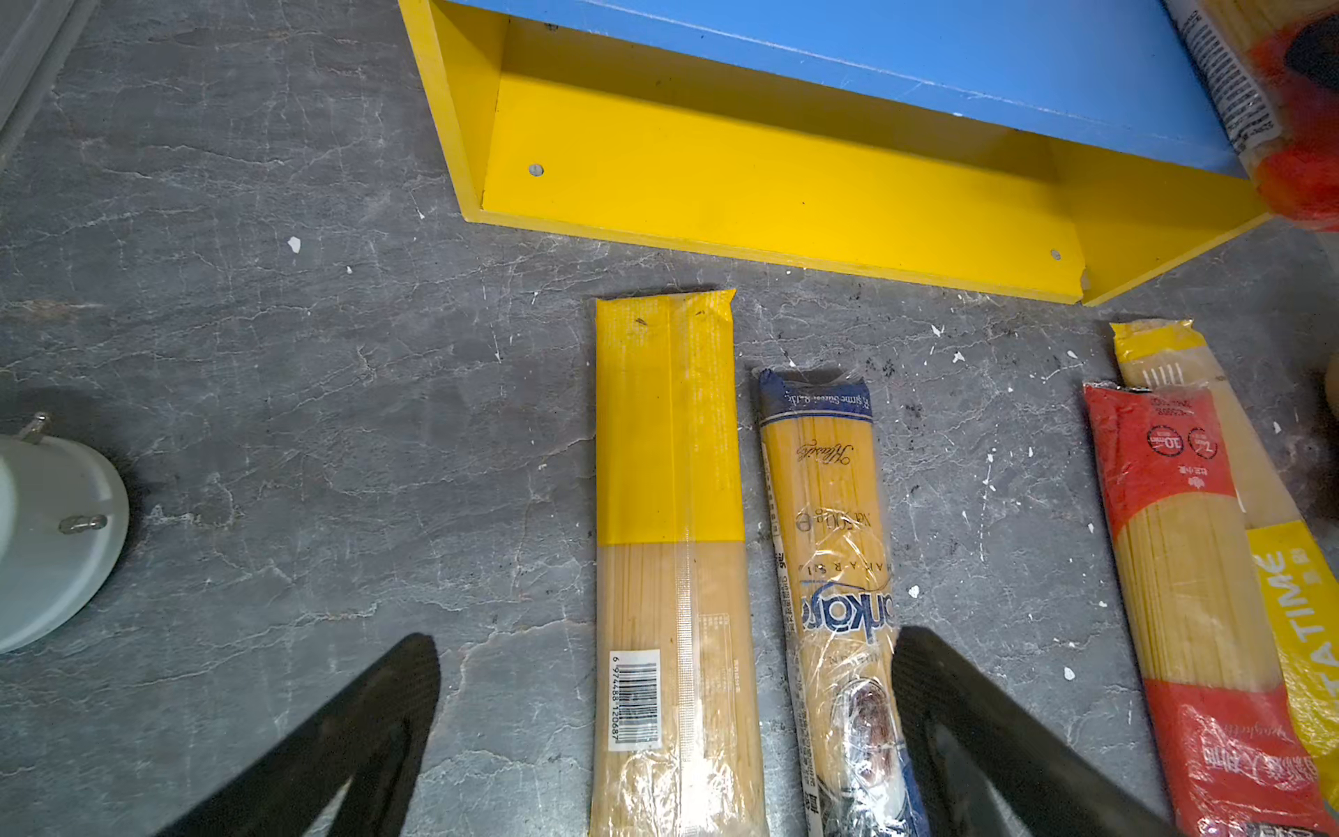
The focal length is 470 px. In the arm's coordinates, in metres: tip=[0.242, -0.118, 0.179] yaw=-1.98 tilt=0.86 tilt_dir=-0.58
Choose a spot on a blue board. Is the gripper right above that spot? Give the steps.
Blue board: pixel (1081, 71)
Going straight down, the gripper lands at: (605, 626)
Offset right in the picture: about 0.227 m
Offset up in the picture: about 0.250 m
Picture right, in the arm's axes = (cos(yaw), sin(yaw)) = (cos(-1.98), sin(-1.98)) = (-0.398, -0.917)
Picture up, in the arm's axes = (-sin(yaw), cos(yaw)) = (0.917, -0.398)
Move = offset right * picture right + offset up * picture up = 0.227 * (-0.398, -0.917) + 0.250 * (0.917, -0.398) = (0.139, -0.308) m
New position = tip + move = (0.242, -0.118) + (0.139, -0.308) = (0.381, -0.426) m
Distance to move = sqrt(0.139^2 + (-0.308)^2) = 0.338 m
Lined up (within 0.02 m)? 0.338 >= 0.02, so no
